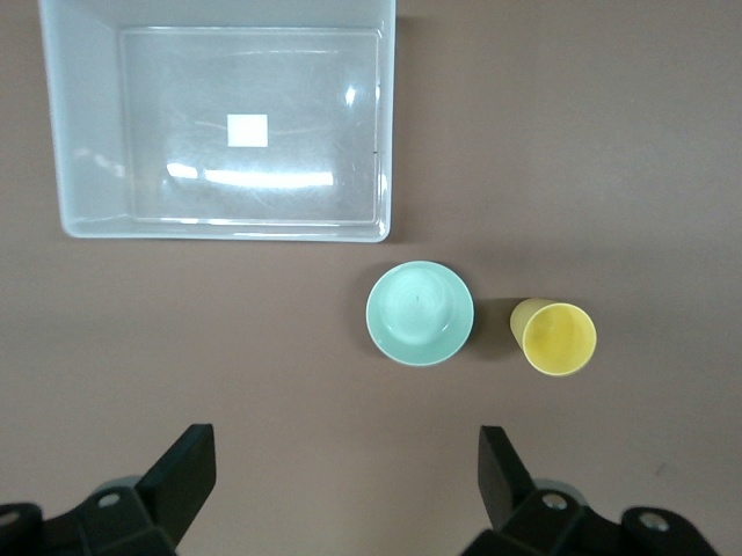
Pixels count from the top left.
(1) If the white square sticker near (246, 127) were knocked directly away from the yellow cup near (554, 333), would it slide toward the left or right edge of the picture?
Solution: Left
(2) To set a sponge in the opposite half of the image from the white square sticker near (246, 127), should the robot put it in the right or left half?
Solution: Right
